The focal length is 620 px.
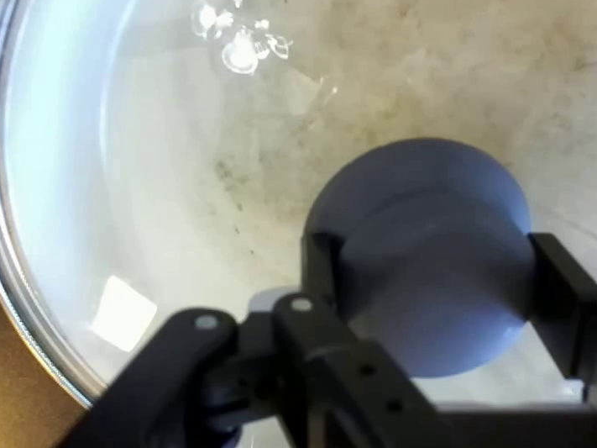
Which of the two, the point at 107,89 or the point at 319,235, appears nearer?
the point at 319,235

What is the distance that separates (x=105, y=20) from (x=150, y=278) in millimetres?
116

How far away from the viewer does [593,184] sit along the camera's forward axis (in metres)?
0.27

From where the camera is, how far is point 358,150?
26.8cm

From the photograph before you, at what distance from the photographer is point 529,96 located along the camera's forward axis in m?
0.26

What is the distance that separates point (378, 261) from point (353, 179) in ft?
0.08

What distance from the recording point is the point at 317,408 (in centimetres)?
9.8

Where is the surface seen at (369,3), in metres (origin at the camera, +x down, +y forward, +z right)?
(-0.087, 0.241, 0.028)

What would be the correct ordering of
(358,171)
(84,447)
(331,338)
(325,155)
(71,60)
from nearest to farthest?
(84,447)
(331,338)
(358,171)
(71,60)
(325,155)

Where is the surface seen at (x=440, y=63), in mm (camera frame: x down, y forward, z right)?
(-66, 250, 58)

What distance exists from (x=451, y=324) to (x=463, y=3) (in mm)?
146

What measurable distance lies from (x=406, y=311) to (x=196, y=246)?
157 mm

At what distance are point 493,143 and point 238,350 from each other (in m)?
0.18

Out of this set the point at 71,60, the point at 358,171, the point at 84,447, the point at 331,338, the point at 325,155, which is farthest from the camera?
the point at 325,155

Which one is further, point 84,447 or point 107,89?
point 107,89

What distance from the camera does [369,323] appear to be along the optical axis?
15.1 cm

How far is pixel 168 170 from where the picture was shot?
27.1 cm

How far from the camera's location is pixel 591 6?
0.24m

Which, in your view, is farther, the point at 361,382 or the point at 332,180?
the point at 332,180

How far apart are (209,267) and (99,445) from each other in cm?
20.5

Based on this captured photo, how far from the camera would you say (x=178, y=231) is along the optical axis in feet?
0.93

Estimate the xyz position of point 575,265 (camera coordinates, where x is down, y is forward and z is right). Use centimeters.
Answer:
(1.0, 14.5, 6.6)

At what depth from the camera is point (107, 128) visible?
0.26 m
